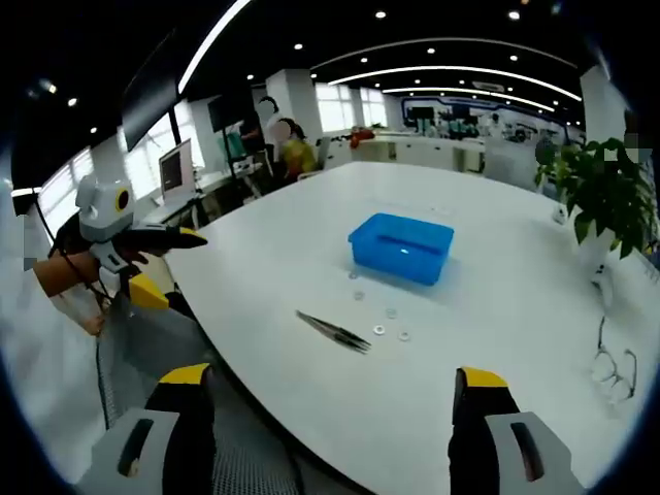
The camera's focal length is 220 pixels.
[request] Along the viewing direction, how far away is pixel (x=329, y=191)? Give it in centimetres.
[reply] Roughly 78.9 centimetres.
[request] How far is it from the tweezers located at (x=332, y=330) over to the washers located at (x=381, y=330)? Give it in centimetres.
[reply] Roughly 6.5 centimetres.
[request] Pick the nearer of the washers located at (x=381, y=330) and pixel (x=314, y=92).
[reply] The washers located at (x=381, y=330).
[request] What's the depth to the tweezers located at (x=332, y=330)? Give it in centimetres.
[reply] Roughly 28.6 centimetres.
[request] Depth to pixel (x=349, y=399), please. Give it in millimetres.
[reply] Roughly 204 millimetres.
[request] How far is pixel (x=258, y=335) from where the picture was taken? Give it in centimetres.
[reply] Roughly 29.3 centimetres.
